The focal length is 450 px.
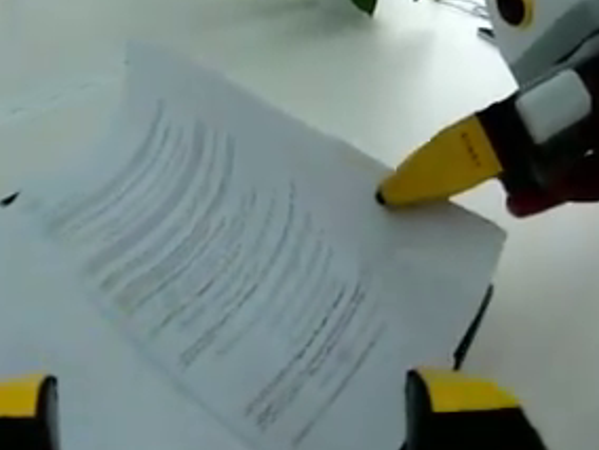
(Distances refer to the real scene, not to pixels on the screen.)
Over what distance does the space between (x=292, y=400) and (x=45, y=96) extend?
40.2 cm

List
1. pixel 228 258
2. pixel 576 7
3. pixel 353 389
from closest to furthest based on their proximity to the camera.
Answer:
pixel 576 7 < pixel 353 389 < pixel 228 258

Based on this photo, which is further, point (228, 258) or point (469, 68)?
point (469, 68)

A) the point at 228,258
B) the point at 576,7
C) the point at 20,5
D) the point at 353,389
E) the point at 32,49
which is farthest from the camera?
the point at 20,5

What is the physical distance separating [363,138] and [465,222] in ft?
0.857

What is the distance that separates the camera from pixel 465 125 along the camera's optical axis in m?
0.164

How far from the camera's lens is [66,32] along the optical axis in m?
0.561

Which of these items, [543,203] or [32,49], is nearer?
[543,203]

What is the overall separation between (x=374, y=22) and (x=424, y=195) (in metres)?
0.721

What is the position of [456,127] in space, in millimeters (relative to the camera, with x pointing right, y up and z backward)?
(63, 36, -164)

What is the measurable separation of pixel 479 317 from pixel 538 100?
174mm

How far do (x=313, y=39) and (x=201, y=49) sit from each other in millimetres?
185

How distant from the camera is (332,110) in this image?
0.467 m

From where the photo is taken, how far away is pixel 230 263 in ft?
0.881

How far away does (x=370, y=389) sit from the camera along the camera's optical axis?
225 mm

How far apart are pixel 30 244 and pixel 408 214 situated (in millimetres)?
232

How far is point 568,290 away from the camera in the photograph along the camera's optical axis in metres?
0.315

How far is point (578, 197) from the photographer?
195 mm

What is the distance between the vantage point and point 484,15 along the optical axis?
104.9 cm

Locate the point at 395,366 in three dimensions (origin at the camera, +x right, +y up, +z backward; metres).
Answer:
(0.055, -0.079, -0.236)

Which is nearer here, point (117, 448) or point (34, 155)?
point (117, 448)

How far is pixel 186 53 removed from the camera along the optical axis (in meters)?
0.533

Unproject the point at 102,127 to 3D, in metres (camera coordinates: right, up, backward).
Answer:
(-0.183, 0.089, -0.378)
